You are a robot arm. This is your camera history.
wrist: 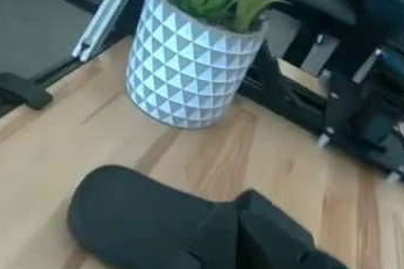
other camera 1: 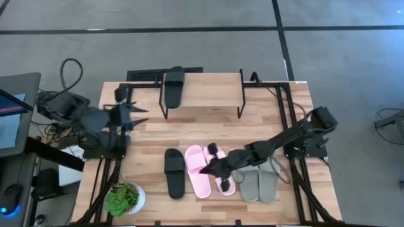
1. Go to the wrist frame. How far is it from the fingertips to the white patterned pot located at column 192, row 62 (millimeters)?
278
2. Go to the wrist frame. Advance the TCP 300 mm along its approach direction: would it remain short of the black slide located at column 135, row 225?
No.
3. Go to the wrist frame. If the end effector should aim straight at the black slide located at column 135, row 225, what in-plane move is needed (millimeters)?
left 58 / down 92
